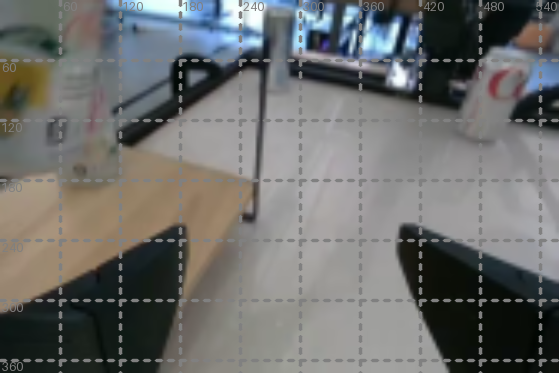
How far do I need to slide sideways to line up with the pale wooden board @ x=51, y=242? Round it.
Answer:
17 cm to the left.
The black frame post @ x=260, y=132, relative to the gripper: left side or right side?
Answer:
Left.
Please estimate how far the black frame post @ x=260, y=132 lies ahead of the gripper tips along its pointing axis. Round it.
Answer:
About 20 cm.
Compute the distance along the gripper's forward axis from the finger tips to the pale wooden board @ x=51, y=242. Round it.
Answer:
About 13 cm.
